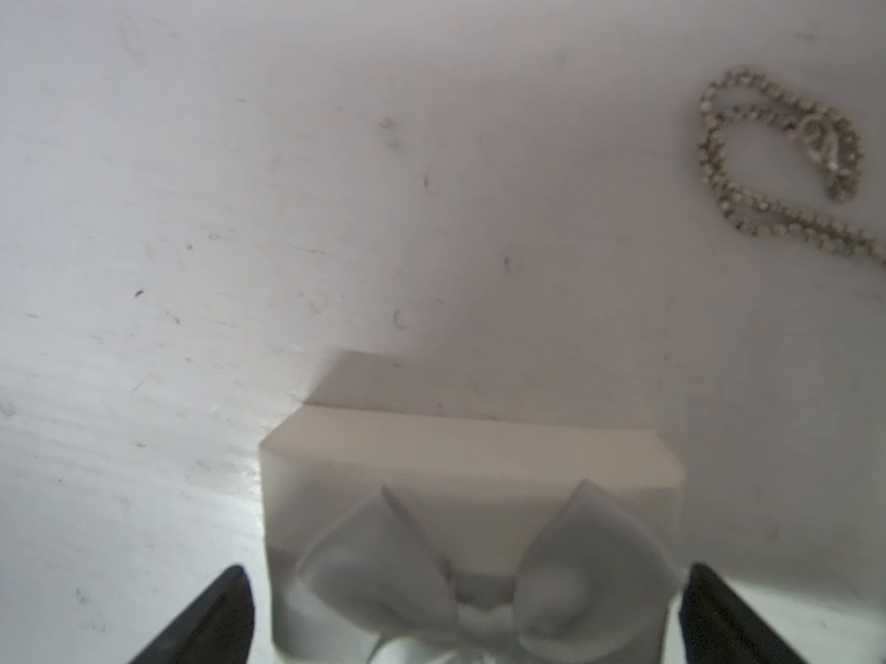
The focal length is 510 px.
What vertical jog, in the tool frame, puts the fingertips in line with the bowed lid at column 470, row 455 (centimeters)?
2.4 up

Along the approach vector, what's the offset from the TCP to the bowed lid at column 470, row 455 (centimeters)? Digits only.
0.8

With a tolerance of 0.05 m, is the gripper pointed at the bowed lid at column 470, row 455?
yes

